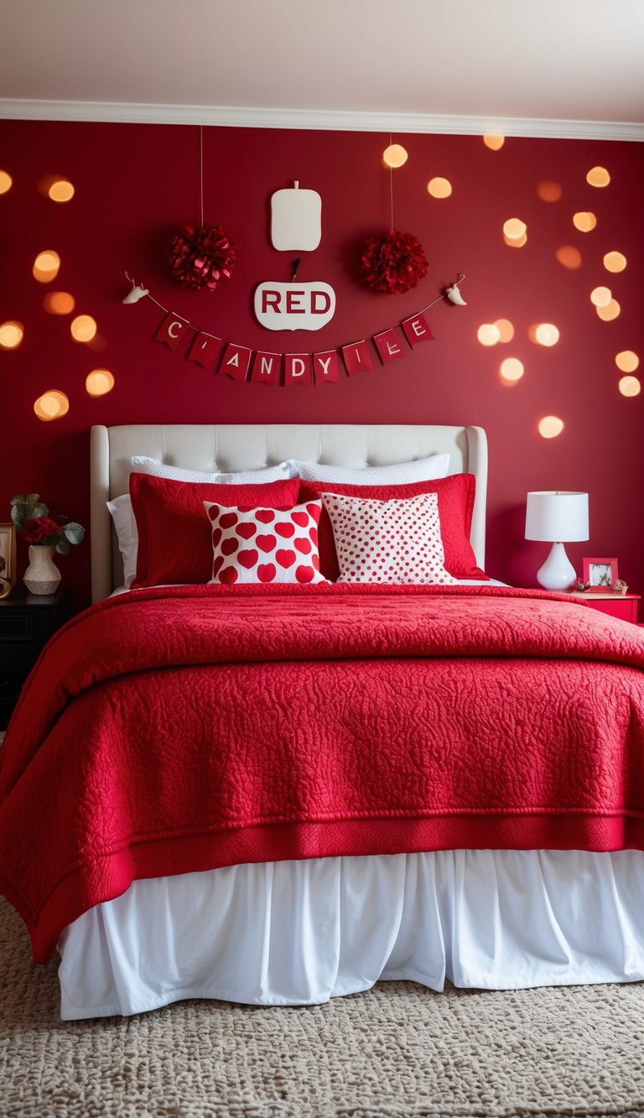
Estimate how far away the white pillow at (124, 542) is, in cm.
358.8
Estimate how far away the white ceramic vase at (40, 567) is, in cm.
364.3
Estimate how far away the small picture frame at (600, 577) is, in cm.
402.3
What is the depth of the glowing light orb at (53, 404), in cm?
386.9
